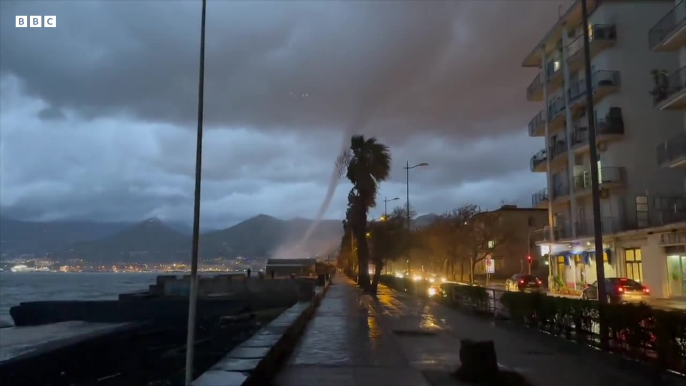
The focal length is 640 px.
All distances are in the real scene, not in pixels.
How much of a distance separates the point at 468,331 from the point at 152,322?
119 ft

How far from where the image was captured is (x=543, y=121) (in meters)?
54.7

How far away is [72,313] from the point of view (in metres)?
60.6

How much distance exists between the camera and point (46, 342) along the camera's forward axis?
40375 mm

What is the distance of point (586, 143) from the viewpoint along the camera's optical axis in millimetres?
46562

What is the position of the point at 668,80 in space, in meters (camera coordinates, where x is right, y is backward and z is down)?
(17.86, -34.94, -6.17)

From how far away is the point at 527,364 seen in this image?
1203 cm

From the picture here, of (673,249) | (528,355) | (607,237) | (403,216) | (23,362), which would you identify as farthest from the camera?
(403,216)

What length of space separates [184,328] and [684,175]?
3381 cm

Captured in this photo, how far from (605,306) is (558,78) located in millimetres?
41333

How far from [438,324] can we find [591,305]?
6717mm

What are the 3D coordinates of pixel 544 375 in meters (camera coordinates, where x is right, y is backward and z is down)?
(3.43, -10.83, 3.11)

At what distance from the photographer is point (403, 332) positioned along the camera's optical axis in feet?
58.9

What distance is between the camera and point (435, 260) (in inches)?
3147

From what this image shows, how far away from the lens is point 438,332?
59.1 ft

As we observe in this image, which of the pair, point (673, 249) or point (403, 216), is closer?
point (673, 249)

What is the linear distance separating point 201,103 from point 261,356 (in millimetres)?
4917

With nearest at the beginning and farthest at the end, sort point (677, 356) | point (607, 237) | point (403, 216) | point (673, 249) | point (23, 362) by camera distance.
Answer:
point (677, 356)
point (23, 362)
point (673, 249)
point (607, 237)
point (403, 216)

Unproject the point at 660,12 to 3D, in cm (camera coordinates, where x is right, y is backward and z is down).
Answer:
(2202, -4419, -1253)

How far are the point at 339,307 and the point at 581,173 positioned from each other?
90.4 ft

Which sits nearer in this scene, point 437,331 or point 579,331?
point 579,331

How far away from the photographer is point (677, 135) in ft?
113

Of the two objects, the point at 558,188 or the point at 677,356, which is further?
the point at 558,188
